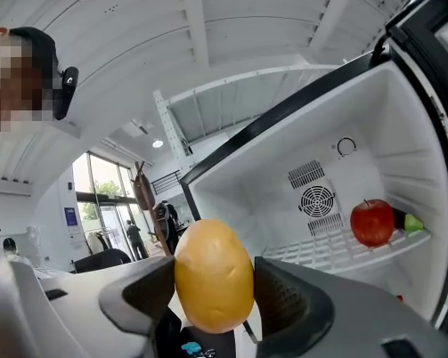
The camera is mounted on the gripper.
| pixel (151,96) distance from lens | 138cm |
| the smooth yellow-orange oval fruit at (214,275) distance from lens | 7cm |
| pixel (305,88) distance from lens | 14cm |
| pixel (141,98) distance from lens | 136cm |
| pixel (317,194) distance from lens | 30cm |
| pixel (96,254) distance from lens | 48cm |
